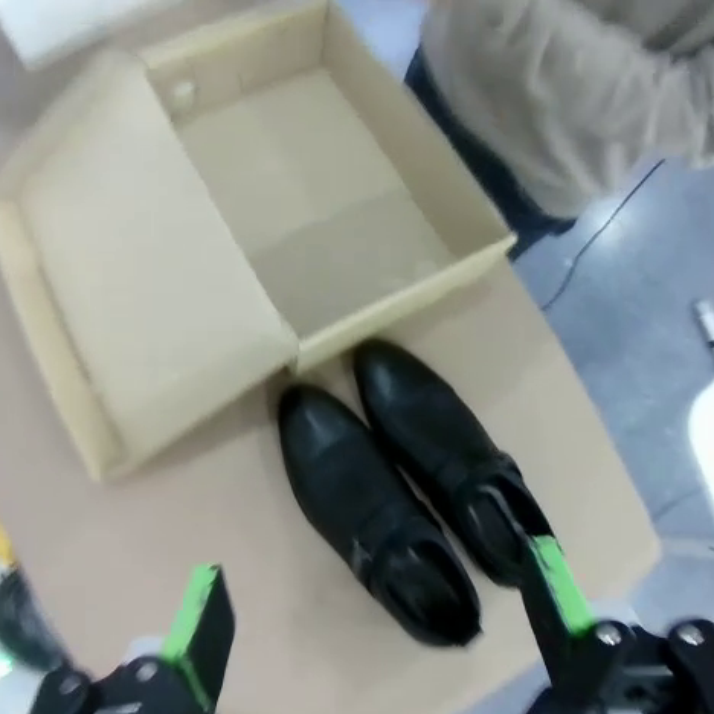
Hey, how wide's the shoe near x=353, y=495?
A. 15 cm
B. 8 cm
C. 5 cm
B
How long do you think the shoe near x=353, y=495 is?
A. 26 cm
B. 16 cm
A
